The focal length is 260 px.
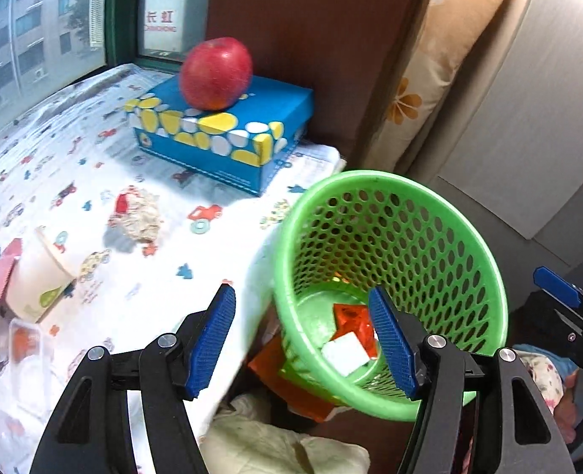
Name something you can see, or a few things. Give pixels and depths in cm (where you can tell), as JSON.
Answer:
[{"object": "red apple", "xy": [215, 72], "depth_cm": 22.1}, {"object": "tipped paper cup", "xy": [40, 275]}, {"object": "red-and-white carton", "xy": [2, 275]}, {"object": "worktop", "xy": [102, 186], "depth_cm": 28.9}, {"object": "clear plastic tray", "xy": [27, 340]}, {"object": "blue tissue box", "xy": [225, 133], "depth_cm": 24.5}]

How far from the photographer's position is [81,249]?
23.2 centimetres

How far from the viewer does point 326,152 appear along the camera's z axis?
1.202 ft

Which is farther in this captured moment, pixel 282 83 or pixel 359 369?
pixel 359 369

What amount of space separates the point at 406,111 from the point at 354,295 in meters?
0.465

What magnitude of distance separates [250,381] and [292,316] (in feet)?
1.407

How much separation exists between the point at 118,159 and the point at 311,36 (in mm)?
332

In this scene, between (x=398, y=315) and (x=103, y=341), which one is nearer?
(x=398, y=315)

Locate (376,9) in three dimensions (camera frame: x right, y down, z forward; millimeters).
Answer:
(100, -274, 213)

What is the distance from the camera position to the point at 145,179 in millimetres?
307

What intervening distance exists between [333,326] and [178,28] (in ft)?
3.447

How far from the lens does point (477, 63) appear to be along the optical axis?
41.1 cm

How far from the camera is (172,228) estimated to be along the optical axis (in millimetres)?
270

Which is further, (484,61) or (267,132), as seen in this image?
(484,61)

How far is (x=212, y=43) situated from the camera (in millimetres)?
220

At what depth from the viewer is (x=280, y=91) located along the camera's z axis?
0.309 meters

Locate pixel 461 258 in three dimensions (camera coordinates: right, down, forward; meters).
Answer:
(0.223, 0.031, 0.290)

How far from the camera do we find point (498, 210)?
0.520 metres
